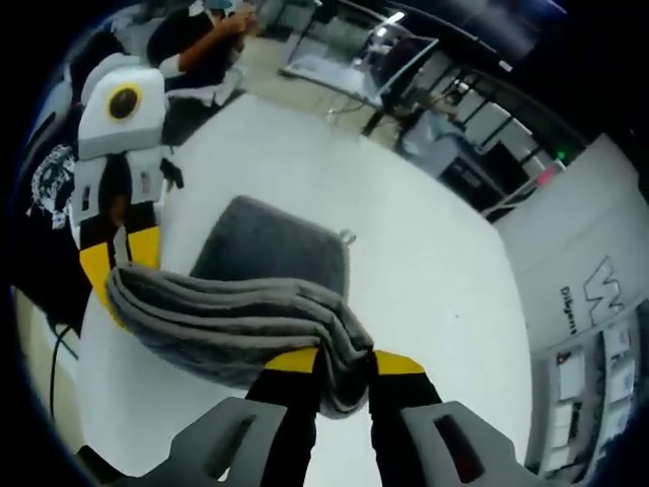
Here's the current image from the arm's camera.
- distance from the surface at column 230, row 230 to the surface at column 311, row 166?
1: 44.2 in
2: 15.3 in
3: 26.0 in
4: 9.0 in
- 4
- Identify whichever of the surface at column 310, row 215 and the surface at column 244, row 298 lies farther from the camera.
1: the surface at column 310, row 215
2: the surface at column 244, row 298
- 1
- What distance separates the surface at column 379, row 92 from the camera?
1: 16.7 in
2: 8.7 in
3: 4.5 in
4: 2.3 in
- 1
